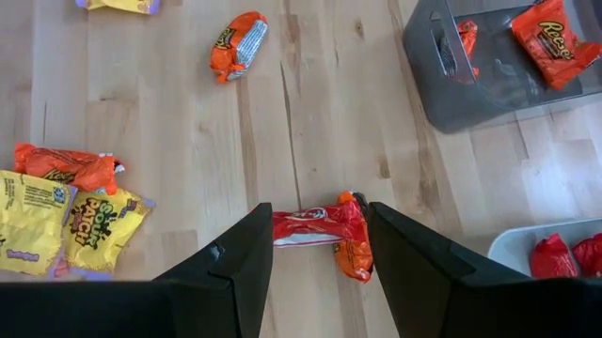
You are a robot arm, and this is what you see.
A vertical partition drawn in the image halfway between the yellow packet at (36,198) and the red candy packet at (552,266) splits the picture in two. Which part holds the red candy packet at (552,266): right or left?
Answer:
right
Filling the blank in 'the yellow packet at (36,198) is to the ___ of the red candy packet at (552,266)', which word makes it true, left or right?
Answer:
left
